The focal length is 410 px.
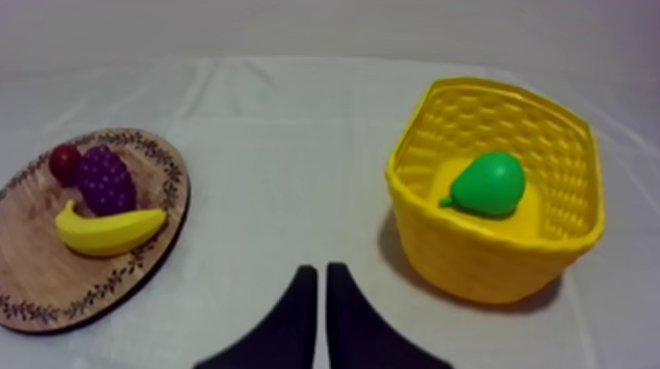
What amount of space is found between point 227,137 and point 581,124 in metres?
0.409

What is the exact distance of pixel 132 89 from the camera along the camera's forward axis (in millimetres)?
589

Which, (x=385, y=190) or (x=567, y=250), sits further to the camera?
(x=385, y=190)

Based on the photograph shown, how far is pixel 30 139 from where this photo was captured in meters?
0.505

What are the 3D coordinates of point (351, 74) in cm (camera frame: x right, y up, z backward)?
(3.2, 16.9, -60.3)

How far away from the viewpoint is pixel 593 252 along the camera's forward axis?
0.357 metres

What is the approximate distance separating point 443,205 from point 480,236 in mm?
154

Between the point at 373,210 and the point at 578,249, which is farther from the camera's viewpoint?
the point at 373,210

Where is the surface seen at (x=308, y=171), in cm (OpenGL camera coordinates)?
(-2.3, 1.4, -44.6)

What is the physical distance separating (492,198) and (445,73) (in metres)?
0.304

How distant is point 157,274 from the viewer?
1.135ft

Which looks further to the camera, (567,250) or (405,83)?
(405,83)

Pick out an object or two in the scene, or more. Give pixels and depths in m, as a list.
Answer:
- board (42, 279): 0.329 m
- pear (490, 182): 0.377 m
- basket (477, 259): 0.277 m

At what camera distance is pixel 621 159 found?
0.468m

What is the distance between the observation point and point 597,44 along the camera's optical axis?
1.909 ft

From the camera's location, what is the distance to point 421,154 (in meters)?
0.397

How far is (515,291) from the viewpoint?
296mm

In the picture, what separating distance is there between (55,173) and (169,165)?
0.509 feet
